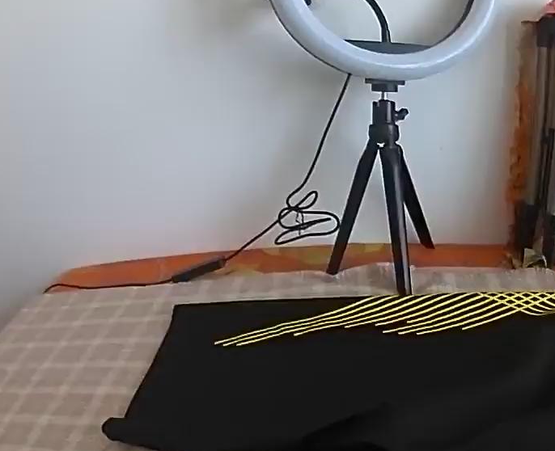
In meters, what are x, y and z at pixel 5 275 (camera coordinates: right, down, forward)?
(-0.471, 0.059, 0.765)

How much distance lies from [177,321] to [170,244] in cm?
20.7

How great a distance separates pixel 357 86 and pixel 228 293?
0.925 ft

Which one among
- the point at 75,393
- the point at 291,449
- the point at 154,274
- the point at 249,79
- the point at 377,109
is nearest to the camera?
the point at 291,449

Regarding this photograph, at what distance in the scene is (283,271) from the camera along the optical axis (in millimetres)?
582

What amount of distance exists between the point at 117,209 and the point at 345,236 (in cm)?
33.6

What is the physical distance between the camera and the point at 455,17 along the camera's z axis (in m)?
0.513

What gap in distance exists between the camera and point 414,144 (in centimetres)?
58.2

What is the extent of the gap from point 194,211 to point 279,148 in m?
0.145

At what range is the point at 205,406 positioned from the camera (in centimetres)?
37.1

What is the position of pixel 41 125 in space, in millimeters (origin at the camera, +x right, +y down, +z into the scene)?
(-339, -158, 654)

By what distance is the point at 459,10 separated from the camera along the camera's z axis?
509 millimetres

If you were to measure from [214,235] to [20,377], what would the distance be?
0.318m

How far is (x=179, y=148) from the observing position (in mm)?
636

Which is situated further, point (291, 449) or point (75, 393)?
point (75, 393)

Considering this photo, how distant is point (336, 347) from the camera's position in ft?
1.386

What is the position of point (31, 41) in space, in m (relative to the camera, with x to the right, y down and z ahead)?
(-0.347, -0.274, 0.609)

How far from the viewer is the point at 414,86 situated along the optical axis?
0.557m

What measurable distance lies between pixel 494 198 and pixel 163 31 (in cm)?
46.3

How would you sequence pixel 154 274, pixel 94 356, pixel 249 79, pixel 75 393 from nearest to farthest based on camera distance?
pixel 75 393
pixel 94 356
pixel 249 79
pixel 154 274

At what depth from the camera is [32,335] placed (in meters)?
0.539

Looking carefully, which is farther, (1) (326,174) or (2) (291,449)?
(1) (326,174)

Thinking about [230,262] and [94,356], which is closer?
[94,356]
